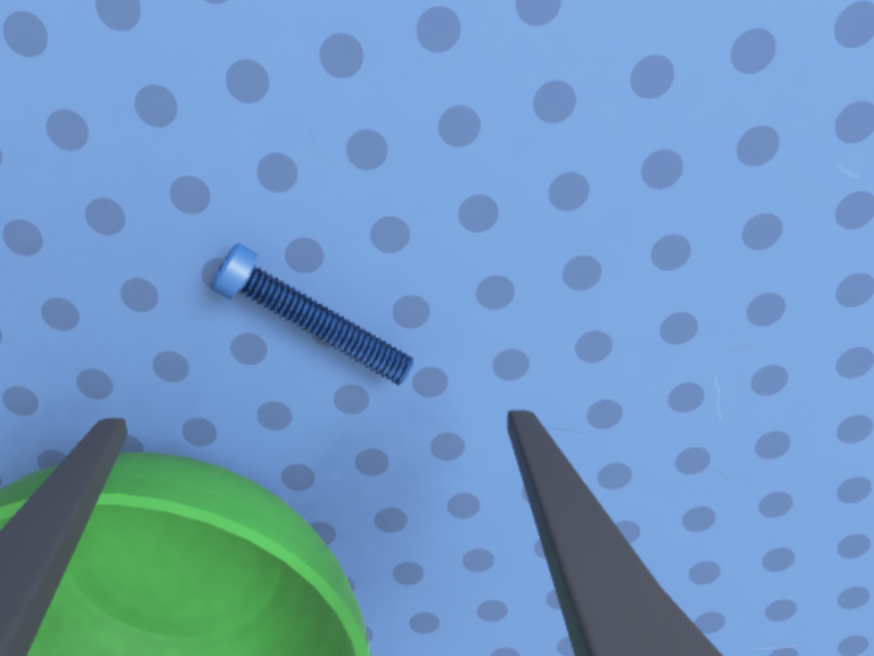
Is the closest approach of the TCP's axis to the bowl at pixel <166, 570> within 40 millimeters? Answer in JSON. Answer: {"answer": false}
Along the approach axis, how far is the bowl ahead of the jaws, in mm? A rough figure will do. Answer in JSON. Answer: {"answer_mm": 36}
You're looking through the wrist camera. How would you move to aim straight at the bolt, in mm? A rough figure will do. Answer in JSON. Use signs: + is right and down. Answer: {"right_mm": -3, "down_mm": -10}
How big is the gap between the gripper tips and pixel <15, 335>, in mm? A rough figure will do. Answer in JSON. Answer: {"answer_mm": 87}
